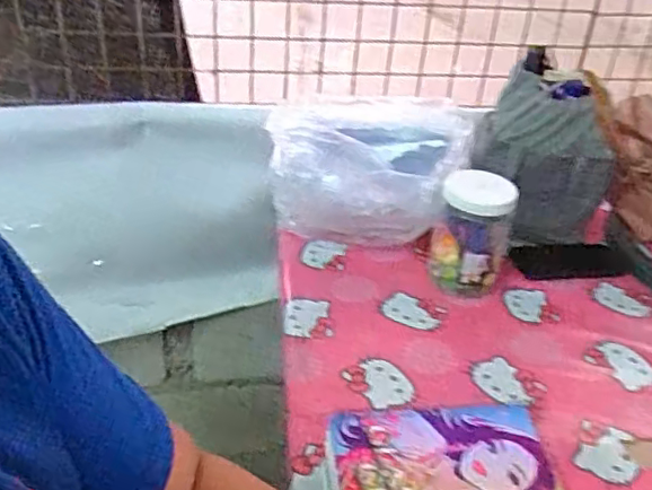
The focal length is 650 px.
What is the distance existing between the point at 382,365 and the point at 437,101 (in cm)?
43.8

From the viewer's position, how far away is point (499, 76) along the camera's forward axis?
1.08 m

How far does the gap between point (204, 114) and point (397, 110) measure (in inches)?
12.04

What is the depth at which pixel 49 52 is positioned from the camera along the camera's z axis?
0.98 m

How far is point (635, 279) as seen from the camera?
0.97 meters

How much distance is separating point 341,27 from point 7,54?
0.51 metres

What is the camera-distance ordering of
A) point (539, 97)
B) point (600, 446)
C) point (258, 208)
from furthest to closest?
point (258, 208) → point (539, 97) → point (600, 446)

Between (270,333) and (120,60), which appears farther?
(270,333)

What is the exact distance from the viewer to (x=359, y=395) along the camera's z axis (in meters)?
0.75

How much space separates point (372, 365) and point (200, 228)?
0.47 meters

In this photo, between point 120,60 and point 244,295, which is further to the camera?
point 244,295

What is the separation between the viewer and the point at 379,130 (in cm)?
102.1

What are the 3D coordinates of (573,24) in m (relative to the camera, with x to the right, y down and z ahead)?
(0.403, -0.359, 1.053)

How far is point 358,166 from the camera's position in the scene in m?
0.90

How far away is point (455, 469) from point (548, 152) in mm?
545

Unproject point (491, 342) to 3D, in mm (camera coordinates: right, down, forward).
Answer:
(216, 127, 844)

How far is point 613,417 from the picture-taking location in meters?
0.75

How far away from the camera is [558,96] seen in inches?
38.04

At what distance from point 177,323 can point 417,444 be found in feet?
2.24

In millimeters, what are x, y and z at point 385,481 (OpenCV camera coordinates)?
(52, 209, 571)

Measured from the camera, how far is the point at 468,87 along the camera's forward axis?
1087mm

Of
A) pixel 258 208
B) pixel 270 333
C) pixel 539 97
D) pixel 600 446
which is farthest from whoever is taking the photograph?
pixel 270 333

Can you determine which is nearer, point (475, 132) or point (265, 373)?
point (475, 132)
